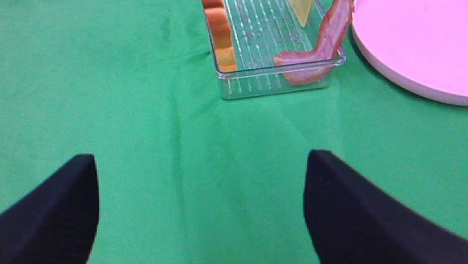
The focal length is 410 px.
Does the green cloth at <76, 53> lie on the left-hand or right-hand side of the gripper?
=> Left
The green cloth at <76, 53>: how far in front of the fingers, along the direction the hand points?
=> Approx. 37.9 cm
